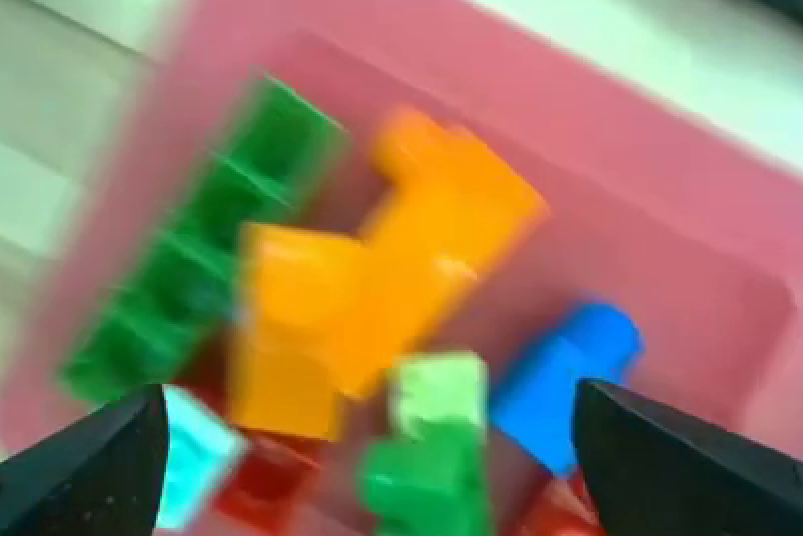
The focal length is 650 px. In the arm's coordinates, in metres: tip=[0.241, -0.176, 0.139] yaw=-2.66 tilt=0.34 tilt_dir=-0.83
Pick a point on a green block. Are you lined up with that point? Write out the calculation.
Green block: pixel (258, 175)
Where the gripper would land: (384, 352)
Gap right in the picture ≈ -0.043 m
Gap up in the picture ≈ 0.060 m
Picture right, in the arm's axes = (cos(yaw), sin(yaw)) = (cos(-2.66), sin(-2.66)) = (-0.886, -0.463)
Picture up, in the arm's axes = (-sin(yaw), cos(yaw)) = (0.463, -0.886)
Move = gap right × picture right + gap up × picture up = -0.043 × (-0.886, -0.463) + 0.060 × (0.463, -0.886) = (0.066, -0.033) m
New position = tip + move = (0.241, -0.176) + (0.066, -0.033) = (0.307, -0.209) m
Distance to move = √(0.066² + (-0.033)²) = 0.074 m
Lined up (within 0.02 m)? 0.074 ≥ 0.02, so no
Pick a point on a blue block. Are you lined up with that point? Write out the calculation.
Blue block: pixel (592, 351)
Where the gripper would land: (384, 352)
Gap right in the picture ≈ 0.072 m
Gap up in the picture ≈ 0.000 m
Picture right, in the arm's axes = (cos(yaw), sin(yaw)) = (cos(-2.66), sin(-2.66)) = (-0.886, -0.463)
Picture up, in the arm's axes = (-sin(yaw), cos(yaw)) = (0.463, -0.886)
Move = gap right × picture right + gap up × picture up = 0.072 × (-0.886, -0.463) + 0.000 × (0.463, -0.886) = (-0.064, -0.033) m
New position = tip + move = (0.241, -0.176) + (-0.064, -0.033) = (0.177, -0.209) m
Distance to move = √((-0.064)² + (-0.033)²) = 0.072 m
Lined up (within 0.02 m)? 0.072 ≥ 0.02, so no
